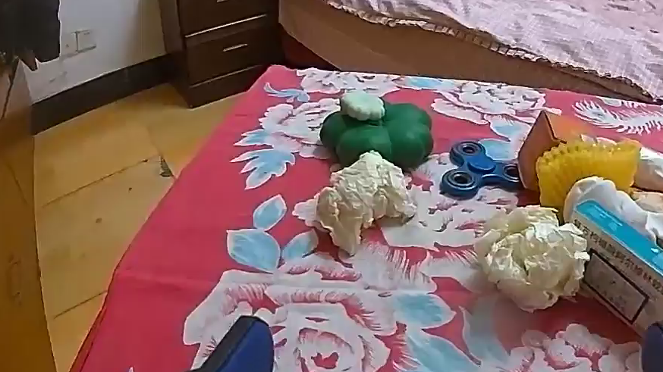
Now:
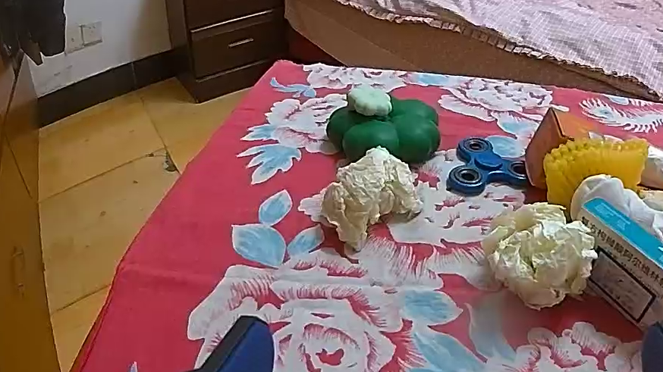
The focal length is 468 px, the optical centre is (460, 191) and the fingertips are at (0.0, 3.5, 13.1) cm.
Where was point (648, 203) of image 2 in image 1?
[641, 204]
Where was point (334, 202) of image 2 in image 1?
[327, 207]
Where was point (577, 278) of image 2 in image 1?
[570, 280]
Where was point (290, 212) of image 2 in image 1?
[285, 217]
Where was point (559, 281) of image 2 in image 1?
[552, 283]
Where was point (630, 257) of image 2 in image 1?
[623, 258]
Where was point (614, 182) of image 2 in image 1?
[607, 184]
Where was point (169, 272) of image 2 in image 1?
[165, 277]
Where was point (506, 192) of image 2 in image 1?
[499, 194]
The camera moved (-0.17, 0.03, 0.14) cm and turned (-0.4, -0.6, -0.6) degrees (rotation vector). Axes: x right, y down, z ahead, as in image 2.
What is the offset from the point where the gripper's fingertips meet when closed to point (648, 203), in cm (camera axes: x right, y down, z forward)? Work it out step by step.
Match in image 1: (641, 204)
Lens distortion: small
With the camera's turn undone = (641, 204) rotated by (0.4, 0.6, 0.6) degrees = (646, 203)
Shift in x = 646 - 648 = -2 px, too small to triangulate
Depth ~ 32.8 cm
Right of the camera ~ 14.0 cm
Down from the camera ~ 0.9 cm
From the fingertips = (right, down, depth) - fingertips = (14.0, 0.9, 32.8) - (0.0, 3.5, 13.1) = (14.0, -2.6, 19.7) cm
Is that point where the fingertips would close? no
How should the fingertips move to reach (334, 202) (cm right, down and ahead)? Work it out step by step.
Match in image 1: (327, 207)
Lens distortion: small
With the camera's turn undone = (327, 207) rotated by (0.4, 0.6, 0.6) degrees = (332, 202)
Shift in x = 332 - 334 = -2 px, too small to triangulate
Depth ~ 28.8 cm
Right of the camera ~ -8.0 cm
Down from the camera ~ 0.7 cm
From the fingertips = (right, down, depth) - fingertips = (-8.0, 0.7, 28.8) - (0.0, 3.5, 13.1) = (-8.0, -2.8, 15.7) cm
Is that point where the fingertips would close? no
